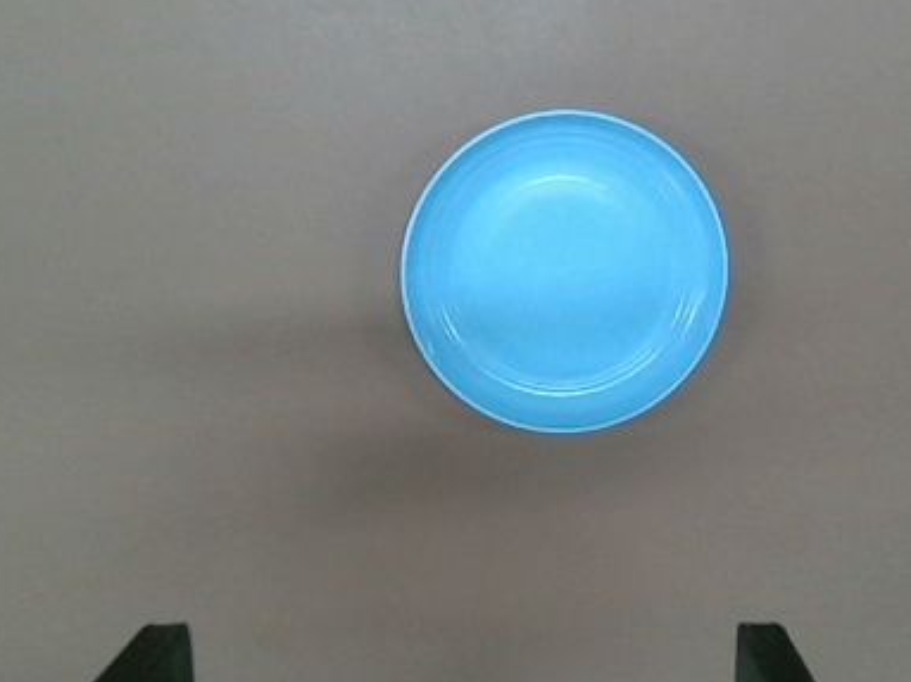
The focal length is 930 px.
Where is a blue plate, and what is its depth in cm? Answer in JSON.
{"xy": [562, 250], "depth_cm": 57.1}
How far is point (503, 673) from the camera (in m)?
0.629
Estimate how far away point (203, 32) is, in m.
0.540
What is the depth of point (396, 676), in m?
0.625
